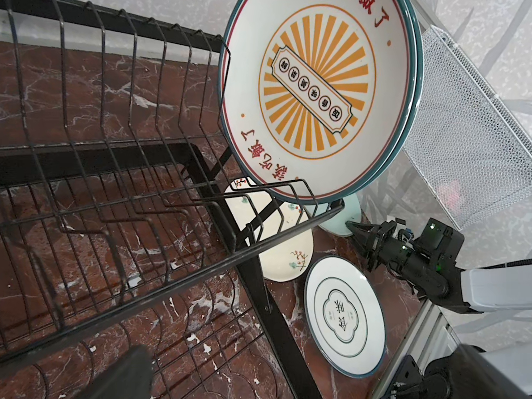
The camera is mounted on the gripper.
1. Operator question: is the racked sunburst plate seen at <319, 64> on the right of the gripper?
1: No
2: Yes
2
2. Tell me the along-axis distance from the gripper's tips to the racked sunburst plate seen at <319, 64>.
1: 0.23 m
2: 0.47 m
1
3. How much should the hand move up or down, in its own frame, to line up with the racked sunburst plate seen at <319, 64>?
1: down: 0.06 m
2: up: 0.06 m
2
